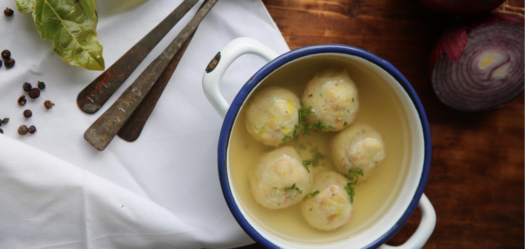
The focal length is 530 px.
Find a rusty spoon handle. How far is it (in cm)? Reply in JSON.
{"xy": [150, 100], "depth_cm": 45.1}
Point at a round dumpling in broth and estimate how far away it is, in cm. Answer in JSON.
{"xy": [280, 178], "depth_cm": 41.5}
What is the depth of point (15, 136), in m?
0.442
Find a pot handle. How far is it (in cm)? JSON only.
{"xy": [225, 63], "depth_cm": 37.7}
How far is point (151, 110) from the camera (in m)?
0.452
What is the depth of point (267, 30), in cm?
46.2
